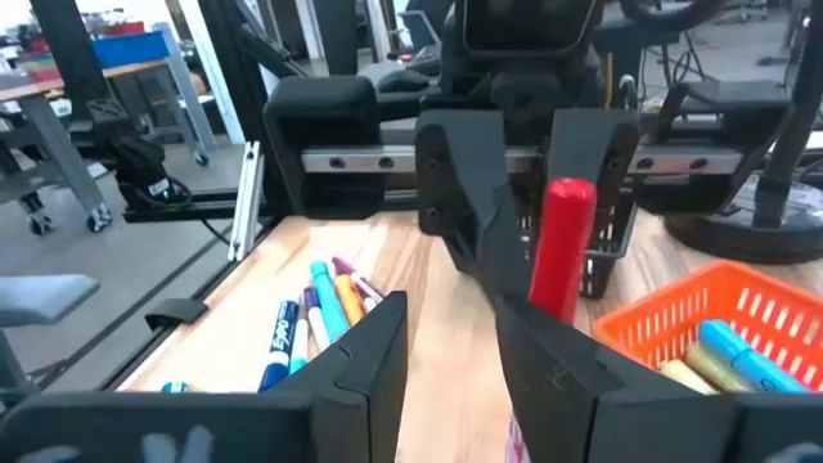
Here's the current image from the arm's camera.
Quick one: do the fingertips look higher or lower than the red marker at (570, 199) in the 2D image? Lower.
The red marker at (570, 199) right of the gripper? Yes.
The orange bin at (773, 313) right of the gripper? Yes.
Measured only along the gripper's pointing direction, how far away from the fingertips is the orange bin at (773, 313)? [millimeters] 114
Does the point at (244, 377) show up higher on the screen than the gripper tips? No.
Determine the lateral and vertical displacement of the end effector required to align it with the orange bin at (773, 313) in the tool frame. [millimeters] 200 to the right, 73 down
